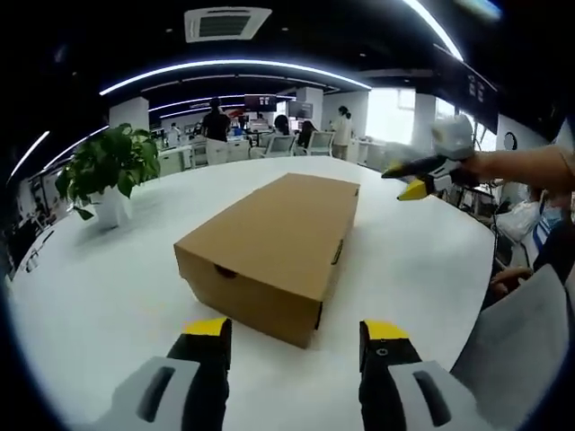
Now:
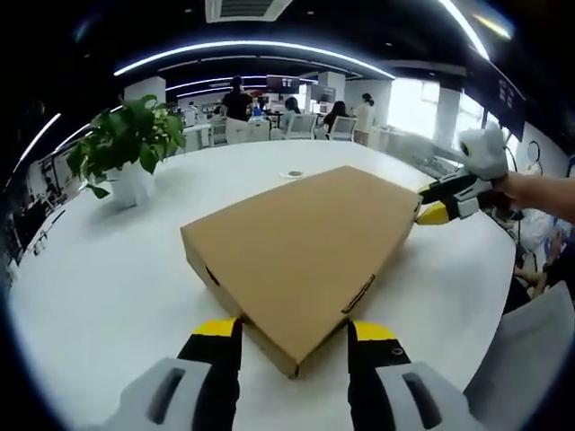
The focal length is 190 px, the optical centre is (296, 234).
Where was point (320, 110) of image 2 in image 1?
[298, 127]
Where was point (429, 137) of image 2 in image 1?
[407, 144]
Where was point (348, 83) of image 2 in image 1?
[326, 97]
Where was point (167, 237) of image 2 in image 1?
[142, 254]
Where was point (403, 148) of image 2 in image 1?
[383, 158]
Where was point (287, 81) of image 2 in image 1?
[264, 99]
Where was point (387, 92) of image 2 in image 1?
[364, 104]
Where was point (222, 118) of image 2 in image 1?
[202, 139]
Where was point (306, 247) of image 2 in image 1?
[230, 251]
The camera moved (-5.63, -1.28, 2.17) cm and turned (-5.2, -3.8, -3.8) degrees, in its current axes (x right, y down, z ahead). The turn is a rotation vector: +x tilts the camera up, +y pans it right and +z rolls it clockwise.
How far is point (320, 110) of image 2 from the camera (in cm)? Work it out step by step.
Match in image 1: (298, 127)
Lens distortion: too large to triangulate
Depth ≈ 310.3 cm
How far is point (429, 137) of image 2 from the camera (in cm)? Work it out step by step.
Match in image 1: (407, 144)
Lens distortion: too large to triangulate
Depth ≈ 321.0 cm
